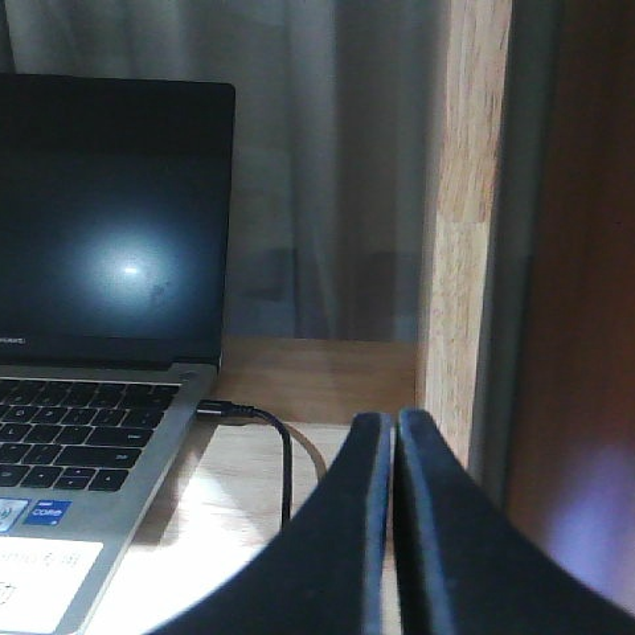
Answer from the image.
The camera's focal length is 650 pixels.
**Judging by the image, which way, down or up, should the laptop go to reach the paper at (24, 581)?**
down

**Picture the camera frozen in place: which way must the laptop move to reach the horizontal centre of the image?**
right

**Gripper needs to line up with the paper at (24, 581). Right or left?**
left

